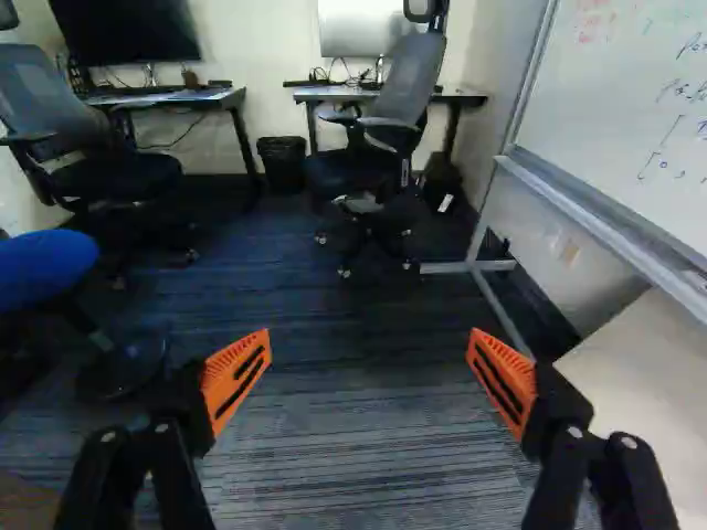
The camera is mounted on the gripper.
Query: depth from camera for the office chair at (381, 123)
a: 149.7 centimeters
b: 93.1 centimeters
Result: b
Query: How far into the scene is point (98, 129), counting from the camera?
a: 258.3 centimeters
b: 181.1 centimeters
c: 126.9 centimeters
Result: c
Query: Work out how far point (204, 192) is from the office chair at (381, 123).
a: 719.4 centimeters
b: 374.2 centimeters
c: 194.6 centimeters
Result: c
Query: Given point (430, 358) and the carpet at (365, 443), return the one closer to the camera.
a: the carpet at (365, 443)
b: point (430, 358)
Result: a
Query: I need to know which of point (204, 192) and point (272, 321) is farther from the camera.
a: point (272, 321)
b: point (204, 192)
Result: b
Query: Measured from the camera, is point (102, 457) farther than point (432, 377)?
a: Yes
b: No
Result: b
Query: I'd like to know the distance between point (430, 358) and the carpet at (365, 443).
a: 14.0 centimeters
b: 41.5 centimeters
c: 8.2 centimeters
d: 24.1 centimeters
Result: b
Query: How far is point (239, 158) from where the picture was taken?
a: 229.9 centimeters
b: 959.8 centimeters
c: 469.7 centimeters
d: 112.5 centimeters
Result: a
